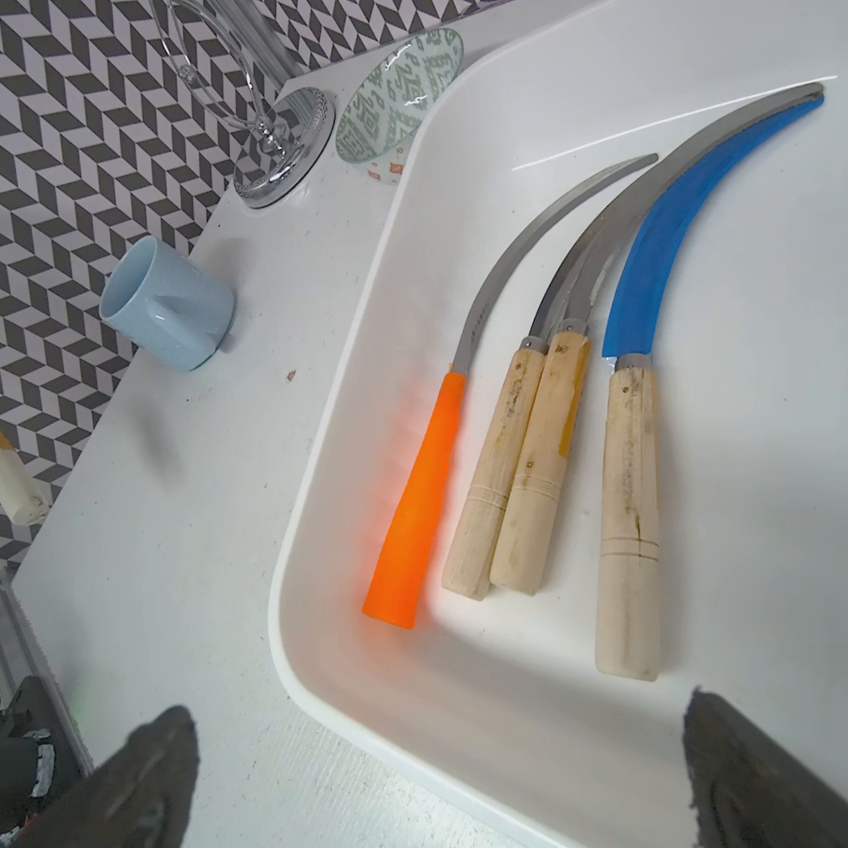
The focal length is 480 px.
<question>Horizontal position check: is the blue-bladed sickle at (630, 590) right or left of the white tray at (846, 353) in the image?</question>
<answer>left</answer>
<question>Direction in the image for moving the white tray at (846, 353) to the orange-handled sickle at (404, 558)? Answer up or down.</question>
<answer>down</answer>
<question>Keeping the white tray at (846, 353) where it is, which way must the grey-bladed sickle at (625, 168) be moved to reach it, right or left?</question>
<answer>right</answer>
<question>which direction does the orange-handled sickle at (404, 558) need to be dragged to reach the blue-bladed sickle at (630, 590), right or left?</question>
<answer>right</answer>
